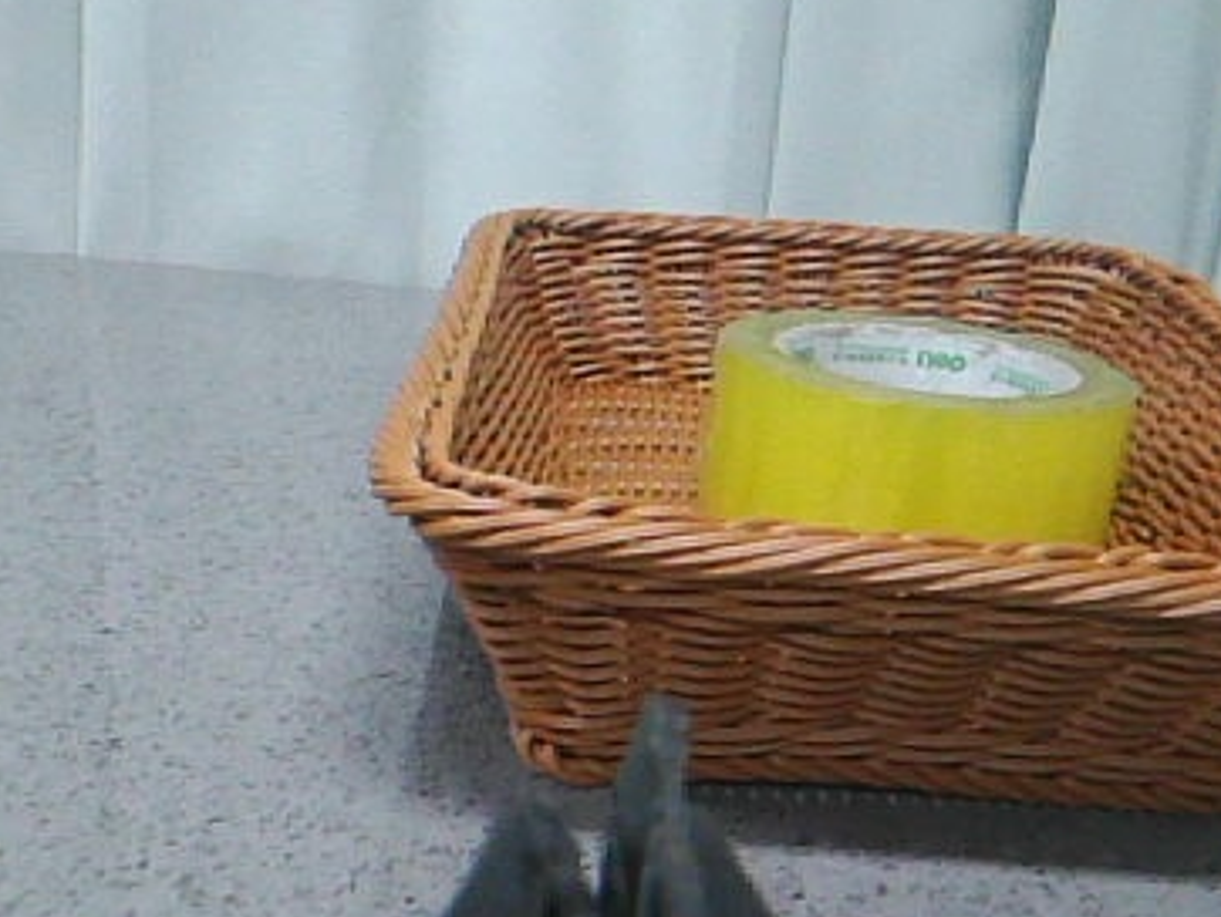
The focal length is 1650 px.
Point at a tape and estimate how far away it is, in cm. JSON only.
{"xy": [882, 423], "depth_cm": 39.7}
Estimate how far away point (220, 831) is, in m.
0.313
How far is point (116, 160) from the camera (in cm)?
76.2
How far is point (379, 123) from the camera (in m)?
0.759
